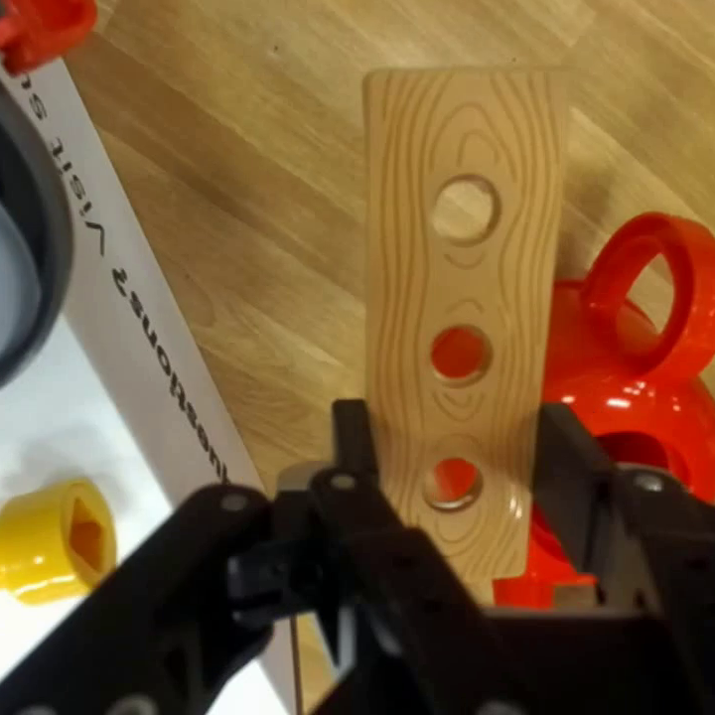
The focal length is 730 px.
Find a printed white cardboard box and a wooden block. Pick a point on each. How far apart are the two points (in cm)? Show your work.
Printed white cardboard box: pixel (112, 415), depth ≈ 19.5 cm
Wooden block: pixel (466, 125), depth ≈ 13.7 cm
Difference in the image plane ≈ 10.2 cm
Depth difference = 19.5 - 13.7 = 5.8 cm
Total distance = sqrt(difference in the image plane^2 + depth difference^2) = sqrt(10.2^2 + 5.8^2) = 11.7 cm
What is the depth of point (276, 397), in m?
0.320
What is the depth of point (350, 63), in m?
0.256
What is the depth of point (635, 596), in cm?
10.3
